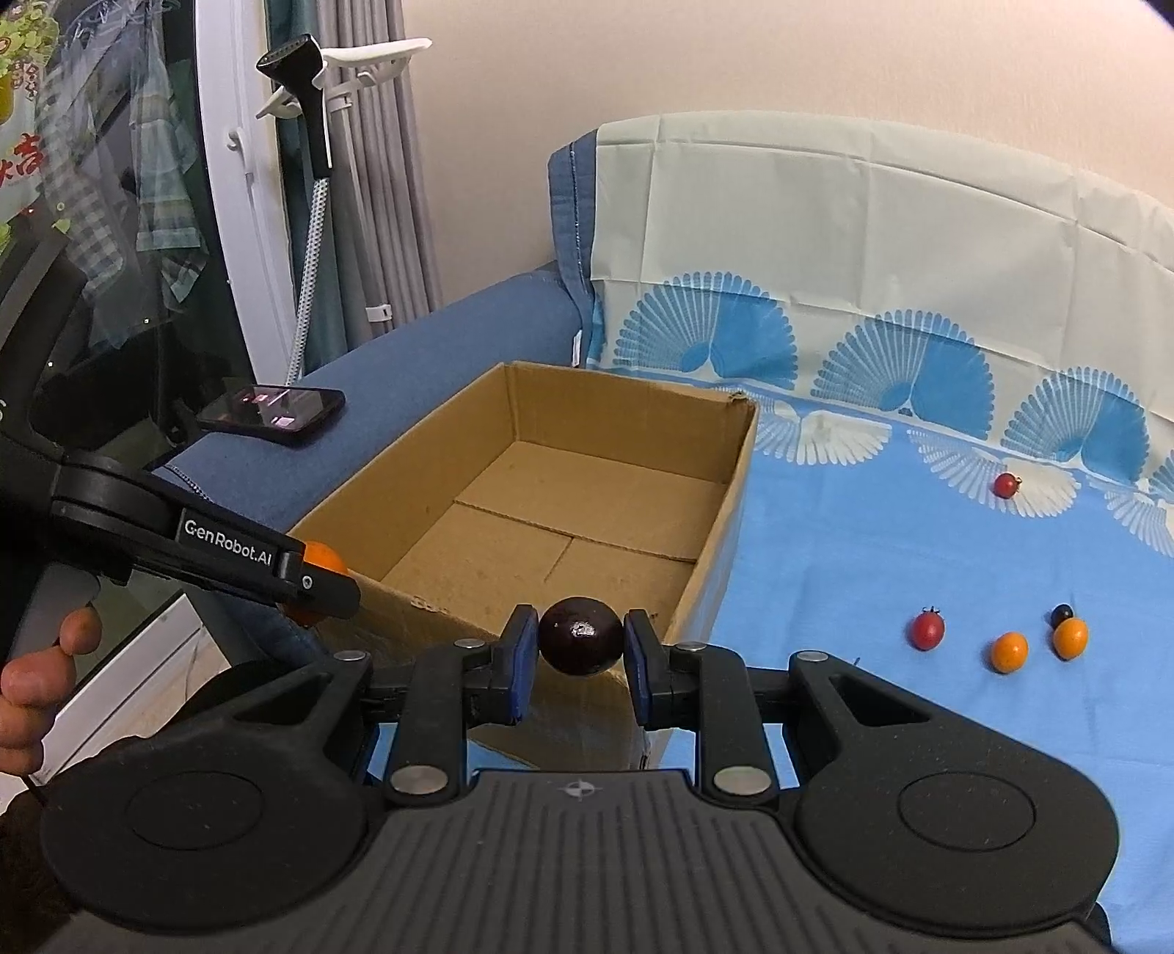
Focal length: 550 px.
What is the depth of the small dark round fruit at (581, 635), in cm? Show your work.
Real size ≈ 2.1 cm
Opposite edges: (581, 596), (581, 676)
Size in the image = 676 − 596 = 80 px
Distance from the camera = focal length × real size ÷ size in the image = 550 × 2.1 ÷ 80 = 14.4 cm
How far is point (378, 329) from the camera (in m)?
0.945
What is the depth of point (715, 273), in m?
0.714
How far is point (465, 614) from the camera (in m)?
0.436
